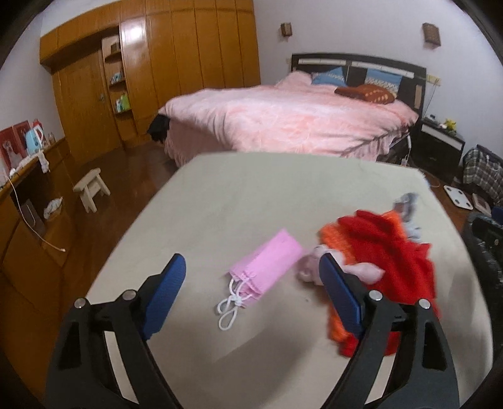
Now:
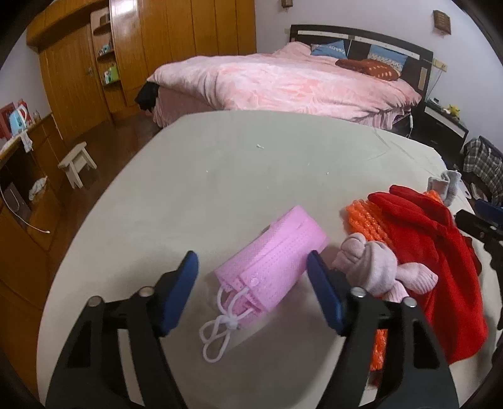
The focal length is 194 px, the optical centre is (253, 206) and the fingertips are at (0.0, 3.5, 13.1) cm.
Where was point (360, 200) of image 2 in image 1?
[332, 223]
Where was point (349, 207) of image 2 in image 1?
[323, 228]
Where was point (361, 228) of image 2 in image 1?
[329, 242]
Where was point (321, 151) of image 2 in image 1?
[307, 187]
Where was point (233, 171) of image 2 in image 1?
[238, 205]
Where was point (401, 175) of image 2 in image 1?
[377, 199]
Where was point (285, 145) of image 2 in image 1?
[279, 183]
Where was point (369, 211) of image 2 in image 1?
[338, 230]
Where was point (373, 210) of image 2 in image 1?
[342, 229]
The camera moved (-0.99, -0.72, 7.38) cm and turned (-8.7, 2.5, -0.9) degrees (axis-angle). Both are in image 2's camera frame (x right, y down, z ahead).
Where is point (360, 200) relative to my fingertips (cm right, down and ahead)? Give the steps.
Match in image 1: (332, 223)
Lens distortion: too large to triangulate
Estimated depth ≈ 15.4 cm
Right of the camera ≈ 9.6 cm
Down from the camera ≈ -0.5 cm
From the fingertips = (right, down, depth) - fingertips = (9.6, -0.5, 15.4) - (0.0, 3.5, 13.1) = (9.6, -4.0, 2.3) cm
Between the fingers? no
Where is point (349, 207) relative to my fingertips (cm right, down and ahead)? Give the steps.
Match in image 1: (323, 228)
Lens distortion: too large to triangulate
Estimated depth ≈ 15.4 cm
Right of the camera ≈ 8.4 cm
Down from the camera ≈ 0.1 cm
From the fingertips = (right, down, depth) - fingertips = (8.4, 0.1, 15.4) - (0.0, 3.5, 13.1) = (8.4, -3.4, 2.3) cm
Between the fingers? no
